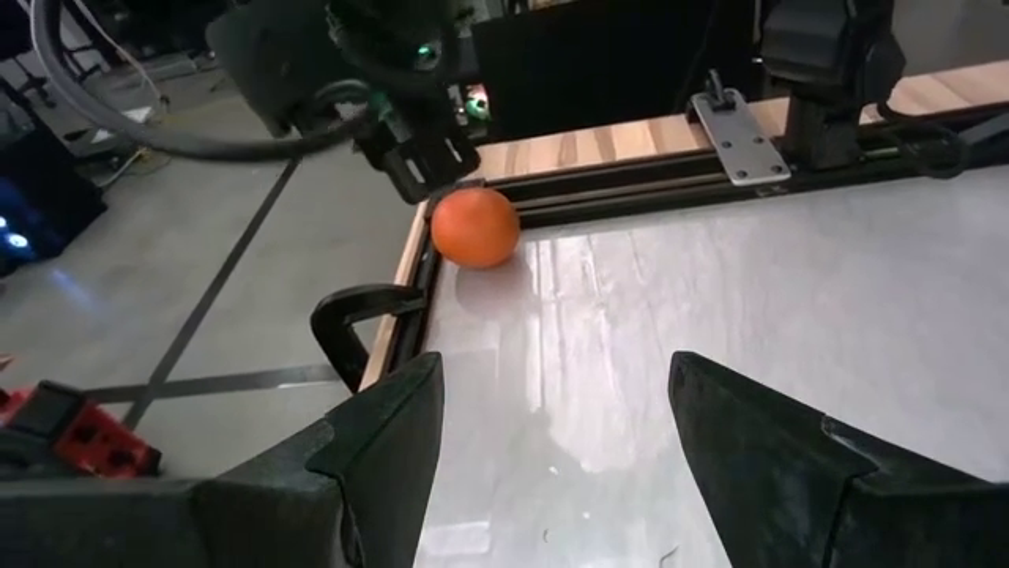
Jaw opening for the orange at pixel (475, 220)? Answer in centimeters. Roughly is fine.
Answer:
around 8 centimeters
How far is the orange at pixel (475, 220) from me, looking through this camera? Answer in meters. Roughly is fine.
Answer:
around 0.43 meters
